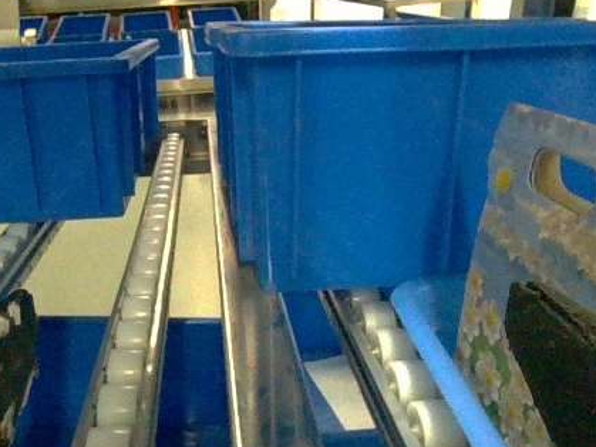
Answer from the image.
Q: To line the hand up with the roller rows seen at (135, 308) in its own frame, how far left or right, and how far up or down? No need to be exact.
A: left by 8 centimeters; down by 24 centimeters
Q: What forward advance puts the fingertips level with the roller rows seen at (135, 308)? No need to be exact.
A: 25 centimeters
